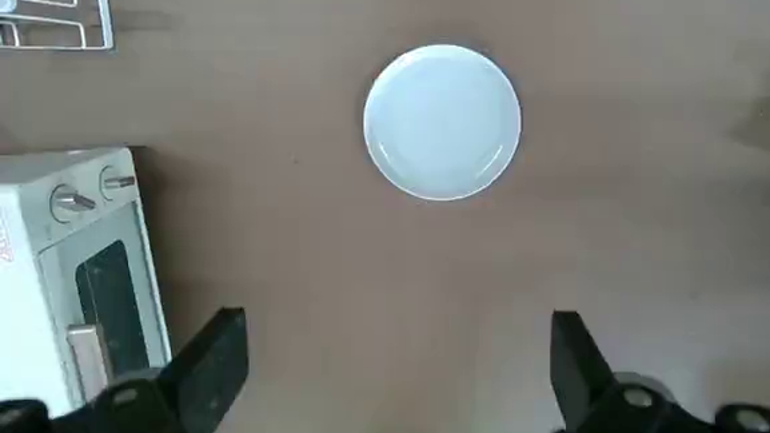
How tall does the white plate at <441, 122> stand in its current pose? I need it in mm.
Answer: About 16 mm
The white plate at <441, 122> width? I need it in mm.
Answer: About 184 mm
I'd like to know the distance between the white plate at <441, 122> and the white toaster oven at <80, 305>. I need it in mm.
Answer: About 416 mm
